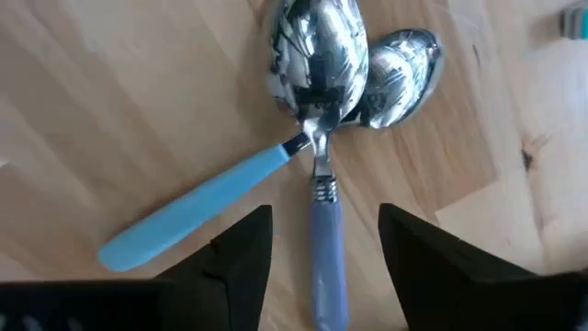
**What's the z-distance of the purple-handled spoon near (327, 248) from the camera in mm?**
Seen from the camera, the purple-handled spoon near (327, 248) lies at a depth of 139 mm.

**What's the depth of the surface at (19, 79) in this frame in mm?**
The camera sees the surface at (19, 79) at a depth of 101 mm.

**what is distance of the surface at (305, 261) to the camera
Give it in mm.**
Measured from the camera, the surface at (305, 261) is 149 mm away.

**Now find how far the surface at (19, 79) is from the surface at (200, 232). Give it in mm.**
The direct distance between the surface at (200, 232) and the surface at (19, 79) works out to 85 mm.

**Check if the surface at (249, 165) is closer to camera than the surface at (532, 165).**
yes

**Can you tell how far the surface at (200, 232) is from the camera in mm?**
The depth at the surface at (200, 232) is 134 mm.

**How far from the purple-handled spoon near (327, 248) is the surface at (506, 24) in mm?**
From the surface at (506, 24) to the purple-handled spoon near (327, 248) it is 118 mm.

